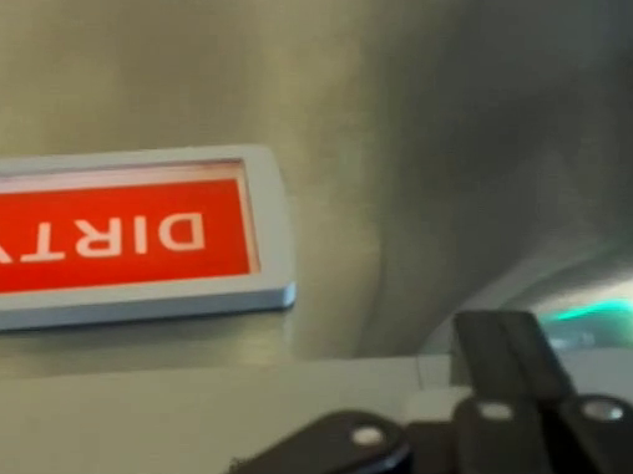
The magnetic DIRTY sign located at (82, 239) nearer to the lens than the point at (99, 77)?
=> yes
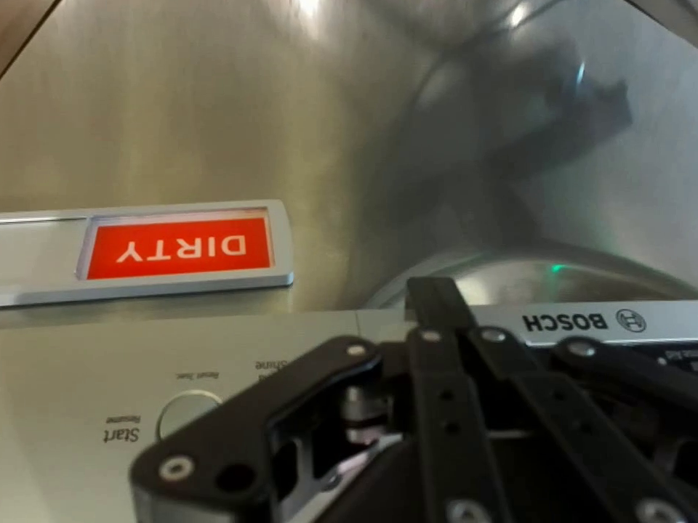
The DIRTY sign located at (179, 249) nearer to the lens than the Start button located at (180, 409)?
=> no
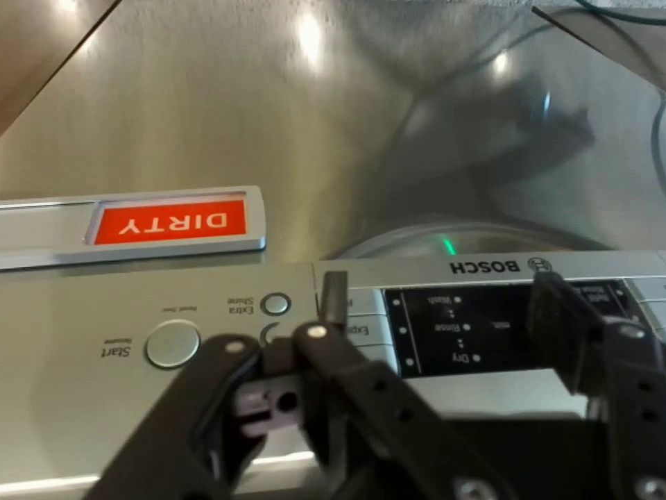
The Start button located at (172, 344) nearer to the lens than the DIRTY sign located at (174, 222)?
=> yes
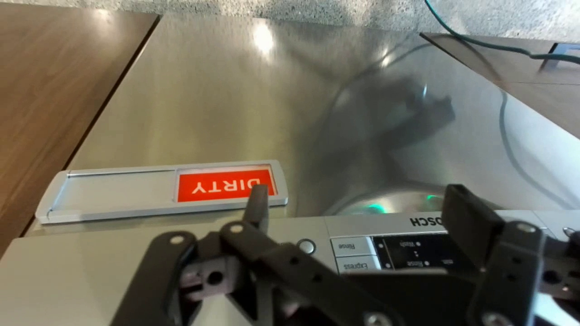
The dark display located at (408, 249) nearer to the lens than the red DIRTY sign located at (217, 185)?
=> yes
